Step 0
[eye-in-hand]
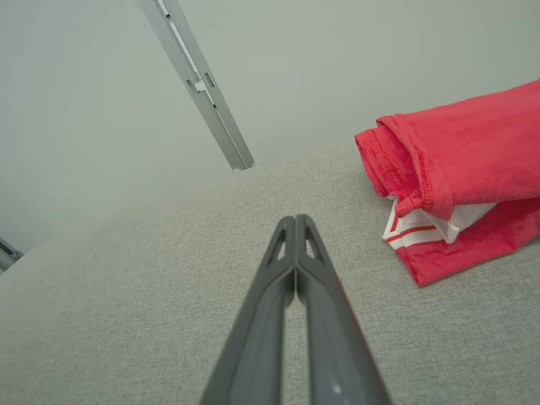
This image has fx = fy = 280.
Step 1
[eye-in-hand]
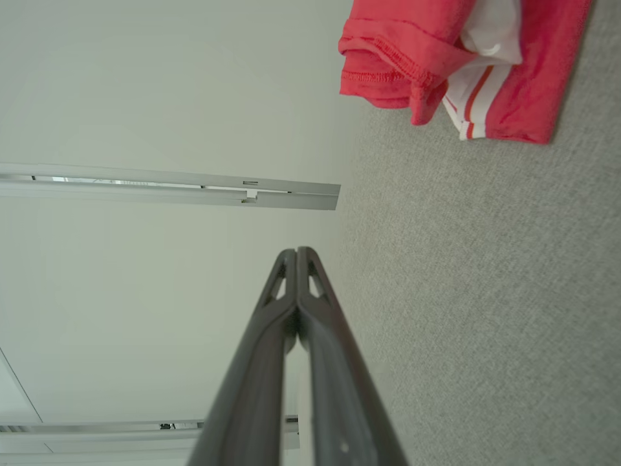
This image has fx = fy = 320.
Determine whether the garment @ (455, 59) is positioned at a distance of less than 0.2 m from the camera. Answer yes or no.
Yes
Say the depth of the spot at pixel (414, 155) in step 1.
The estimated depth of the spot at pixel (414, 155) in step 1 from the camera is 0.247 m.
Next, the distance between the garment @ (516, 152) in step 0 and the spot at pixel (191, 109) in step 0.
Measured in 3D, the distance from the garment @ (516, 152) in step 0 to the spot at pixel (191, 109) in step 0 is 0.720 m.
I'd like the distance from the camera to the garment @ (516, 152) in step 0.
The range from the camera to the garment @ (516, 152) in step 0 is 0.174 m.
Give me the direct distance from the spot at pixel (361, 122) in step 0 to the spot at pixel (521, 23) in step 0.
The spot at pixel (521, 23) in step 0 lies at a distance from the spot at pixel (361, 122) in step 0 of about 0.395 m.
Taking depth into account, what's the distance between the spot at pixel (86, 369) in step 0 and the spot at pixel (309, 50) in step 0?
The spot at pixel (86, 369) in step 0 and the spot at pixel (309, 50) in step 0 sit about 0.682 m from each other.
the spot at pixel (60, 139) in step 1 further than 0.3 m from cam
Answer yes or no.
Yes
